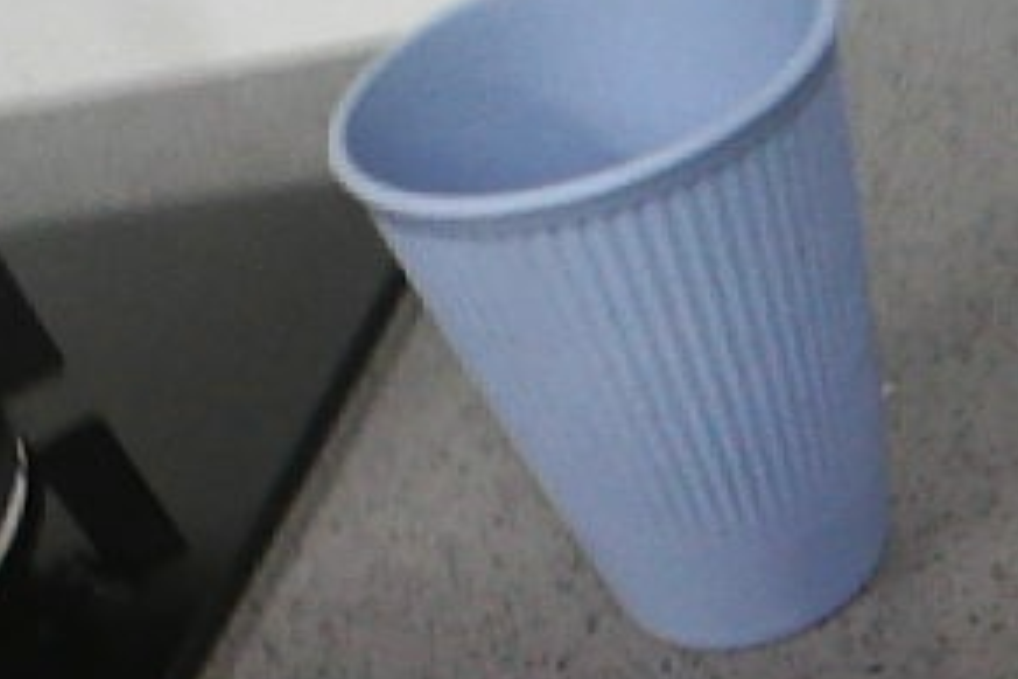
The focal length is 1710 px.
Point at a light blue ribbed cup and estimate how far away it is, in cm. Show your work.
Pixel: (596, 288)
Opposite edges: (439, 320), (864, 273)
Apparent span = √((864 − 439)² + (320 − 273)²) = 428 px
Physical span ≈ 6.7 cm
Depth = focal length × physical span / apparent span = 1710 × 6.7 / 428 = 26.8 cm
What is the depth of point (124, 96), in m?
0.594
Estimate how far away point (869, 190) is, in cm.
42.3
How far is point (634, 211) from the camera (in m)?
0.236
